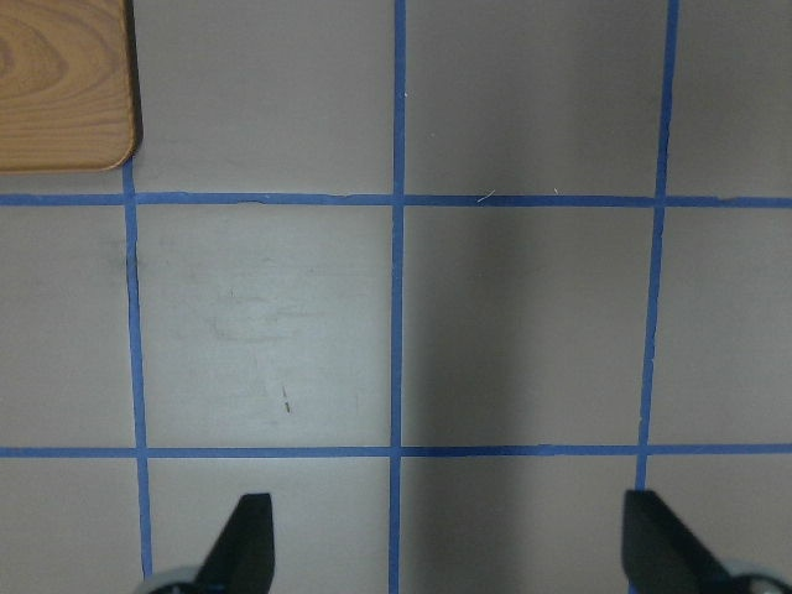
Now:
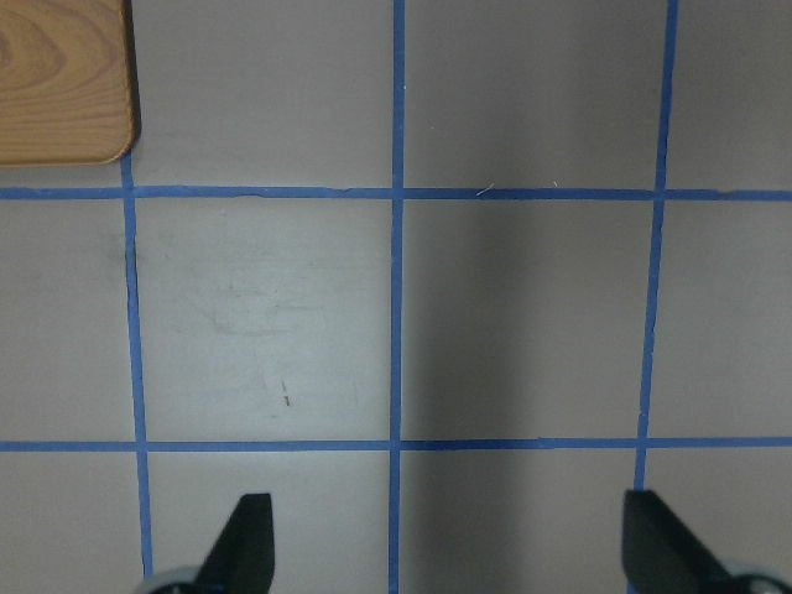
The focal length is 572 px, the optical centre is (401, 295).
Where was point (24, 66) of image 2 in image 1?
[26, 73]
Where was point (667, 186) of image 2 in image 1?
[668, 193]
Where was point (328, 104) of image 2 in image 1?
[329, 111]
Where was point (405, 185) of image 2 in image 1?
[406, 191]
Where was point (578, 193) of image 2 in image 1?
[579, 200]
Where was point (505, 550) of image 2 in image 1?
[506, 556]
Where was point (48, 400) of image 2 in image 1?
[49, 406]
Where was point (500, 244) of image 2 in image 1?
[501, 251]
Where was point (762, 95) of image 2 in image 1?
[763, 103]
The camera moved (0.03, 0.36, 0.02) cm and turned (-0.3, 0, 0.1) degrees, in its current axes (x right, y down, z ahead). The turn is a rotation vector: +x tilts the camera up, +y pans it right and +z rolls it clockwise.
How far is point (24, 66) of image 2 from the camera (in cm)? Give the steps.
Match in image 1: (26, 73)
Lens distortion: small
Corrected for the turn = (26, 73) rotated by (0.3, 0, -0.1) degrees = (25, 70)
Parallax in y = 70 - 66 = 4 px, too small to triangulate
Estimated depth: about 49.2 cm
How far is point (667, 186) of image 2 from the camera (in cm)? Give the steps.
Match in image 1: (668, 193)
Lens distortion: small
Corrected for the turn = (668, 193) rotated by (0.3, 0, -0.1) degrees = (668, 189)
Parallax in y = 189 - 186 = 3 px, too small to triangulate
Estimated depth: about 52.7 cm
